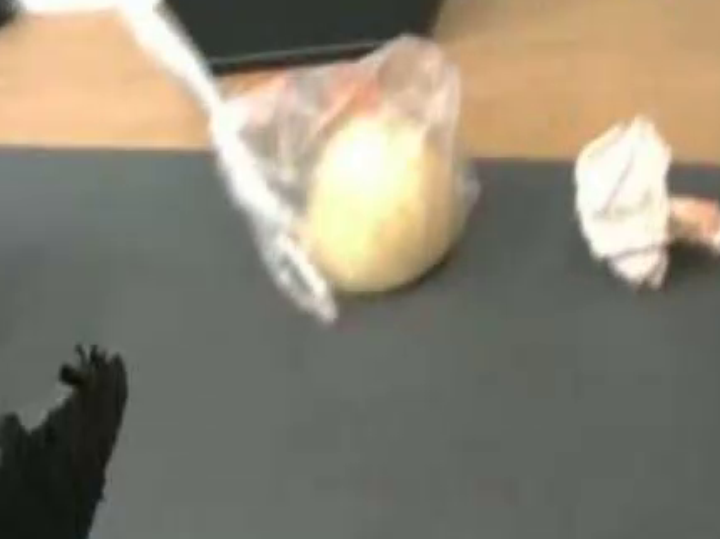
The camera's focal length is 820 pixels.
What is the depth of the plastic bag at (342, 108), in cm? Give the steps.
Actual size ~ 10.9 cm
Endpoints: (223, 176), (440, 54)
Size in pixels = sqrt((440 - 223)**2 + (176 - 54)**2) = 249 px
Distance = focal length * actual size / size in pixels = 820 * 10.9 / 249 = 35.9 cm
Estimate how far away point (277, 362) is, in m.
0.366
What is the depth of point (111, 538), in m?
0.313
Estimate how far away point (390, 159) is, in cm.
36.9
